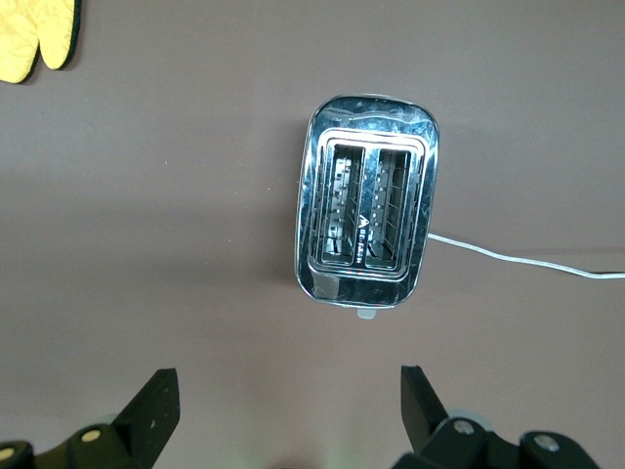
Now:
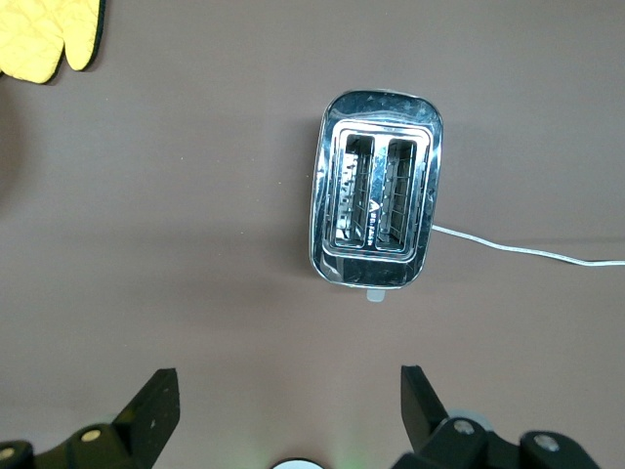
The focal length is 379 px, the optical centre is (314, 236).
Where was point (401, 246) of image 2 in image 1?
[393, 264]
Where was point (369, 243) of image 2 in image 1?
[358, 261]
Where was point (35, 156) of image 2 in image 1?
[13, 160]
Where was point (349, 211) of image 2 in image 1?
[340, 222]
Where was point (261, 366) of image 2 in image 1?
[250, 378]
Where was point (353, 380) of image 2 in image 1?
[345, 393]
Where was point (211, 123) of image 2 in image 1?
[196, 125]
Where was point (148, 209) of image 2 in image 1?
[132, 216]
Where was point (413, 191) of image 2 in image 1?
[406, 206]
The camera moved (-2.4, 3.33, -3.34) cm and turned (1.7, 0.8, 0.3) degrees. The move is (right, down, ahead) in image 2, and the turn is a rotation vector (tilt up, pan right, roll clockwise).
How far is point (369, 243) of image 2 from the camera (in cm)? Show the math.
Match in image 1: (358, 261)
Lens distortion: small
With the camera's turn undone = (358, 261) rotated by (-1.7, -0.8, -0.3) degrees = (353, 272)
Parallax in y = 272 - 243 = 29 px
Pixels from centre = 272 - 236 = 36 px
Depth = (focal length * move down - pixels from centre * move ahead) / parallax = (379 * 3.33 - 36 * (-3.34)) / 29 = (1262.07 - (-120.24)) / 29 = 1382.31 / 29 = 47.7 cm
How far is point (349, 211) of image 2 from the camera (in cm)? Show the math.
Match in image 1: (340, 222)
Lens distortion: small
With the camera's turn undone = (340, 222) rotated by (-1.7, -0.8, -0.3) degrees = (335, 233)
Parallax in y = 233 - 211 = 22 px
Pixels from centre = 233 - 236 = -3 px
Depth = (focal length * move down - pixels from centre * move ahead) / parallax = (379 * 3.33 - (-3) * (-3.34)) / 22 = (1262.07 - 10.02) / 22 = 1252.05 / 22 = 56.9 cm
